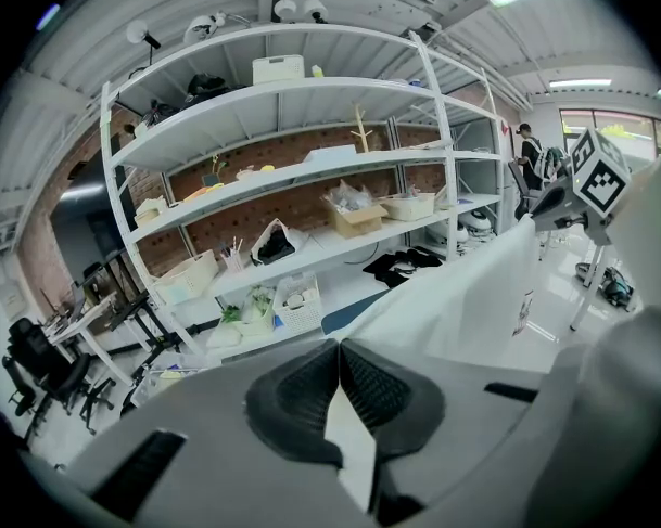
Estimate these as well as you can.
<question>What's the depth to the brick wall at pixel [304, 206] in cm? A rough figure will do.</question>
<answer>132 cm.</answer>
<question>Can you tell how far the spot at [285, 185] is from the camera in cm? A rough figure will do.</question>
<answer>122 cm.</answer>
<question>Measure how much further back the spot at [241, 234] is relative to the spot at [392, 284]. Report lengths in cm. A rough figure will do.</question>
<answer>19 cm.</answer>
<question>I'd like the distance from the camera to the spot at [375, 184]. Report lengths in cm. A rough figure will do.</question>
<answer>143 cm.</answer>
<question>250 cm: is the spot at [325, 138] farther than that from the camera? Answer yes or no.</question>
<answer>No.</answer>
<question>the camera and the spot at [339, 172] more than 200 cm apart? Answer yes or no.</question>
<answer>No.</answer>
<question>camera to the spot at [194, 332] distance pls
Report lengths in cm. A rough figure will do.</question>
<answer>132 cm.</answer>
